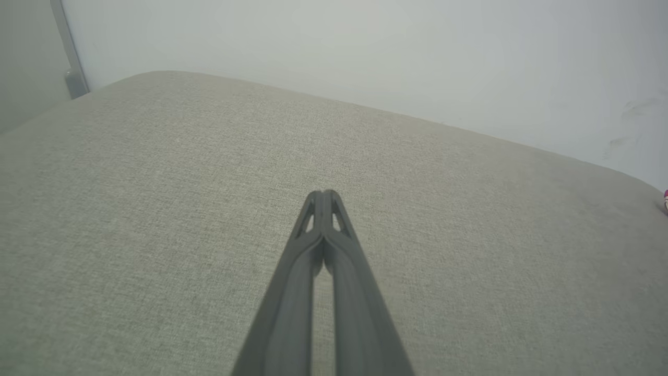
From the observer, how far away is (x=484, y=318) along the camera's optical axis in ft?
0.63

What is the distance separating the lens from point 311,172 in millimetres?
274

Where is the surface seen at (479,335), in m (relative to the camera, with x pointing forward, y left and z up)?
(0.183, -0.108, -0.115)

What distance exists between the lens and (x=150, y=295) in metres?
0.16

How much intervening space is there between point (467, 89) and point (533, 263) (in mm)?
499

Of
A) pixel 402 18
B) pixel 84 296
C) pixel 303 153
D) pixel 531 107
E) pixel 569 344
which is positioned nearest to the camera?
pixel 84 296

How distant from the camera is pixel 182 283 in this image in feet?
0.55

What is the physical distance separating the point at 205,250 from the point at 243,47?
56.8 centimetres

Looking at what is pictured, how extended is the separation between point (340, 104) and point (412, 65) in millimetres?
253

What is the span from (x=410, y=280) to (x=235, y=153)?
0.21 m

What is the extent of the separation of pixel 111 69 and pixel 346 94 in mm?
646

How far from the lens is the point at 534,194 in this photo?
0.33 metres

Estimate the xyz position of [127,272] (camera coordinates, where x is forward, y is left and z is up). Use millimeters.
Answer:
(167, 138, -63)

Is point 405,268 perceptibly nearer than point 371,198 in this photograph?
Yes

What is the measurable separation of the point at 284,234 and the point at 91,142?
0.23m

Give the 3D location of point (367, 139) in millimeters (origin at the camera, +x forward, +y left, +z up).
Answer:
(354, -48, 55)

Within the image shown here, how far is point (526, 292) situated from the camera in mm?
215

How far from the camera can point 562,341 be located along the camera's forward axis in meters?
0.19

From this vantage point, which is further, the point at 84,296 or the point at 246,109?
the point at 246,109

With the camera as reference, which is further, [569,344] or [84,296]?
[569,344]

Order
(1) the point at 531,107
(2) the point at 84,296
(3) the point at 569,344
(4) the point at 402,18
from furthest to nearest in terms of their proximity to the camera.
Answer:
(1) the point at 531,107
(4) the point at 402,18
(3) the point at 569,344
(2) the point at 84,296

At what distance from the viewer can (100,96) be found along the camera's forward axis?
0.34 m

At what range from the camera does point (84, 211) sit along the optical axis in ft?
0.63
